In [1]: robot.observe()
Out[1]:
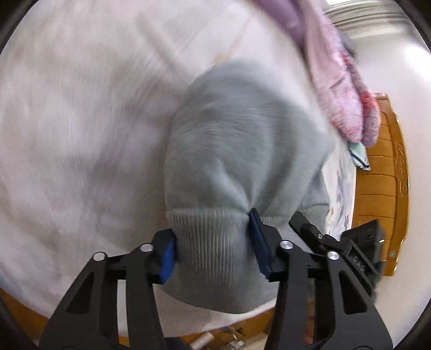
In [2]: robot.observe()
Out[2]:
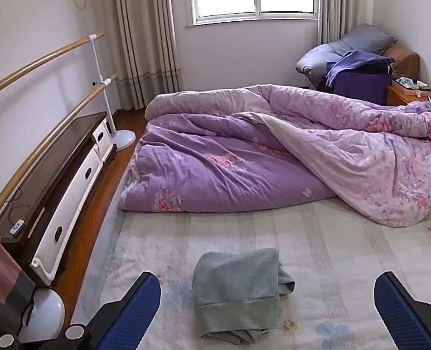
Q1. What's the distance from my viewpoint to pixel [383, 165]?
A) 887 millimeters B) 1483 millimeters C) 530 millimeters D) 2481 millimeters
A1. A)

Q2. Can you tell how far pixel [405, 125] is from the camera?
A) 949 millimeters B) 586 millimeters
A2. A)

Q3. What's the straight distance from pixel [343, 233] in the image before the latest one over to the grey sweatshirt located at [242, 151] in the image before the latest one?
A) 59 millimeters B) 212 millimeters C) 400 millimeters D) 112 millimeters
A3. B)

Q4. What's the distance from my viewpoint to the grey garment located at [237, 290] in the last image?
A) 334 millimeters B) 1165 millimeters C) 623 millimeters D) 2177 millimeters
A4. C)

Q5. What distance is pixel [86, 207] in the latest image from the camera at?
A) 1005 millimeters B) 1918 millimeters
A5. B)

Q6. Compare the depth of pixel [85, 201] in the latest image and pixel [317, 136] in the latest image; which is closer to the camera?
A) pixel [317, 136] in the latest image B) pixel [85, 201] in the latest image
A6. A)

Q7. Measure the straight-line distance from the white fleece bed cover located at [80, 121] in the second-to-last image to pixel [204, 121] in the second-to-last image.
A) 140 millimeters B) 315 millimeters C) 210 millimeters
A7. A)

